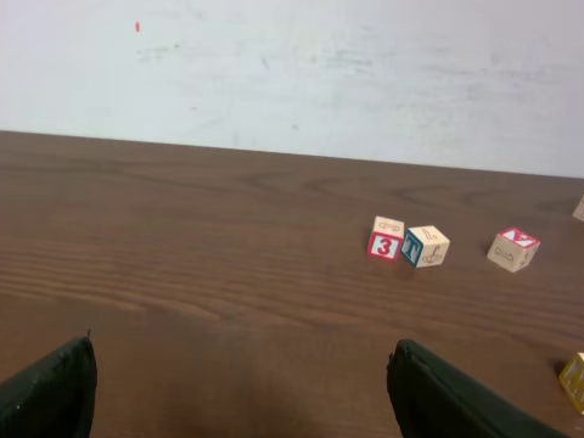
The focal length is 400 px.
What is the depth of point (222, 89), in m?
0.56
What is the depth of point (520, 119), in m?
0.55
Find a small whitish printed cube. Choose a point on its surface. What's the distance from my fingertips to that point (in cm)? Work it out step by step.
Where the fingertips would meet: pixel (240, 359), depth: about 9.5 cm
Small whitish printed cube: pixel (426, 242), depth: about 37.2 cm
Ahead = object depth - fingertip depth = 37.2 - 9.5 = 27.7 cm
Right of the fingertips: about 17.3 cm
Down from the fingertips: about -1.2 cm
Total distance = sqrt(ahead^2 + right^2 + down^2) = sqrt(27.7^2 + 17.3^2 + (-1.2)^2) = 32.7 cm
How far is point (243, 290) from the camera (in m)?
0.35
